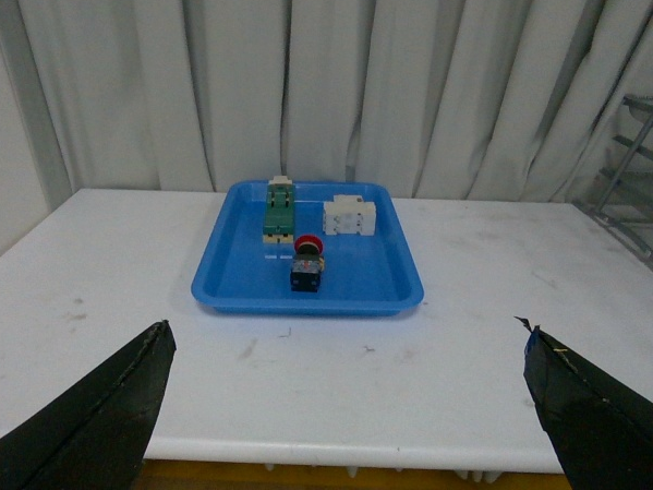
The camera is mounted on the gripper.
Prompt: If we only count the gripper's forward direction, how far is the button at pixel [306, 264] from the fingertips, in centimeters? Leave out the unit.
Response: 35.7

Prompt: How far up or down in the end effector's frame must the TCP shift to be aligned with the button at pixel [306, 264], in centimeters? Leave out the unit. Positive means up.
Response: -22.3

